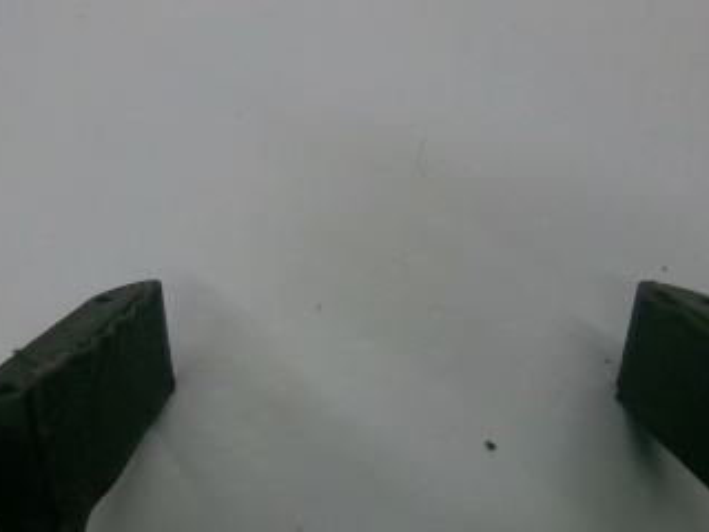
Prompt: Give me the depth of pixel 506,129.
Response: about 13.9 cm

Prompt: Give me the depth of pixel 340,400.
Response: about 10.4 cm

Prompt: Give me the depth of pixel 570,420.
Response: about 10.3 cm

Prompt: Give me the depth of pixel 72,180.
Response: about 13.1 cm

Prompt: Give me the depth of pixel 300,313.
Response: about 11.4 cm

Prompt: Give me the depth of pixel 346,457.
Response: about 9.9 cm

